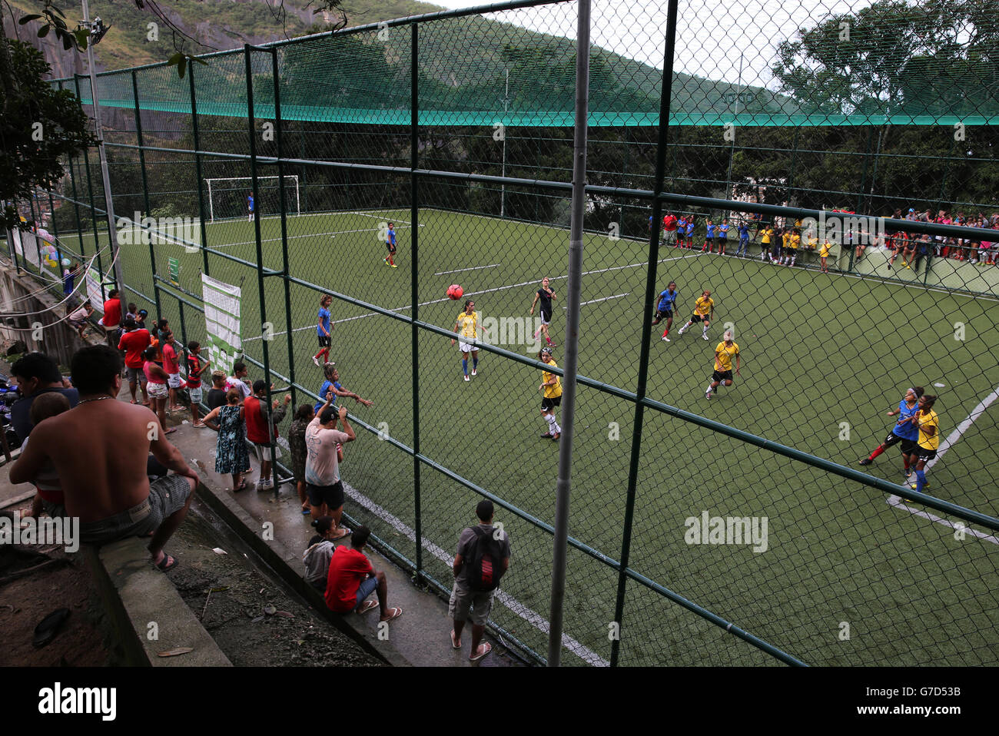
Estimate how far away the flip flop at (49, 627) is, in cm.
433.6
